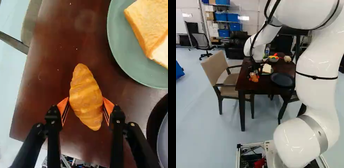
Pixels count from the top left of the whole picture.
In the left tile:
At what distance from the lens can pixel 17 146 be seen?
1.040 m

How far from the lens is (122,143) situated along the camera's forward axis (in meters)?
0.090

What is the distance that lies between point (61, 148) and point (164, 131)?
256mm

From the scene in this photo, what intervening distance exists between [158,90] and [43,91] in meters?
0.269

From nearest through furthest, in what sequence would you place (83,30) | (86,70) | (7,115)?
1. (86,70)
2. (83,30)
3. (7,115)

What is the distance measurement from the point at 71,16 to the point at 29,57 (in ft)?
0.424

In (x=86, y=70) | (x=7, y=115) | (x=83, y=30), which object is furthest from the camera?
(x=7, y=115)

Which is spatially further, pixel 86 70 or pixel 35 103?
pixel 35 103

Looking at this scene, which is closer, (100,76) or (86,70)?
(86,70)

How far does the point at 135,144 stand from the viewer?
0.093 metres

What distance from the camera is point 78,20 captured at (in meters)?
0.185

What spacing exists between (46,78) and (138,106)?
22.6cm

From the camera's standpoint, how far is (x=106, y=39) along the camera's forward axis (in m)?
0.185

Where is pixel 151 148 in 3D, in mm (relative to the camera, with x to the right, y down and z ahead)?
(173, 165, 198)

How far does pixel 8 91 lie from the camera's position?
0.982 m

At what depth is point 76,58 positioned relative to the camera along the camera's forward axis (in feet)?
0.623

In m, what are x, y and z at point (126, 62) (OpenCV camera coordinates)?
(0.090, -0.046, 0.179)

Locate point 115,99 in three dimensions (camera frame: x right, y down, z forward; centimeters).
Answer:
(7.3, 3.6, 19.3)

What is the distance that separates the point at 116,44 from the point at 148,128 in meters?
0.213

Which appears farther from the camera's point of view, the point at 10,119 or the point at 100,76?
the point at 10,119

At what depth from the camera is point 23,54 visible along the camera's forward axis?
939mm

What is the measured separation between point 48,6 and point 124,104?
277 millimetres

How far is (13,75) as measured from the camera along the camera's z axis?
962 mm
